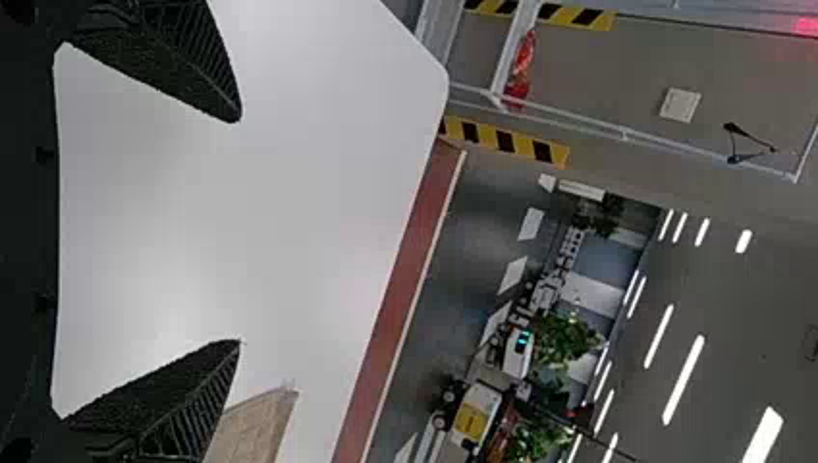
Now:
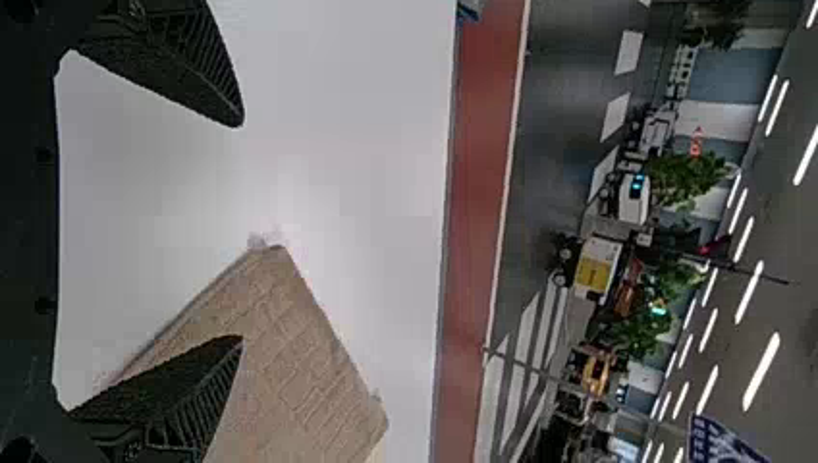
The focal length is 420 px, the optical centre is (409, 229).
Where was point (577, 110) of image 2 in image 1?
[482, 262]
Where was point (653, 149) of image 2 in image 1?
[540, 310]
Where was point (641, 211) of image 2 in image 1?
[523, 366]
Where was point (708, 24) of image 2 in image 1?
[595, 215]
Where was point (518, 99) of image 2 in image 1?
[433, 248]
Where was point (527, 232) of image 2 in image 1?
[418, 369]
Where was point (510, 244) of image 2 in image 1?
[399, 379]
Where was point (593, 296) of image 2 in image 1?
[468, 444]
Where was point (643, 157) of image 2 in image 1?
[531, 314]
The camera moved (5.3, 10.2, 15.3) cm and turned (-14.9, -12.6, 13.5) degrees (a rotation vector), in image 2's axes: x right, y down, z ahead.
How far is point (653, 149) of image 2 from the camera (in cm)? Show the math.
In image 1: (540, 310)
Lens distortion: small
Without the rotation = (540, 310) rotated by (14.9, 12.6, -13.5) degrees = (653, 155)
Disparity in y = 155 − 149 = 6 px, too small to triangulate
Depth ≈ 850.0 cm
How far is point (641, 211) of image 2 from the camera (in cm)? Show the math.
In image 1: (523, 366)
Lens distortion: small
Without the rotation = (523, 366) rotated by (14.9, 12.6, -13.5) degrees = (641, 217)
Disparity in y = 217 − 211 = 6 px, too small to triangulate
Depth ≈ 654.1 cm
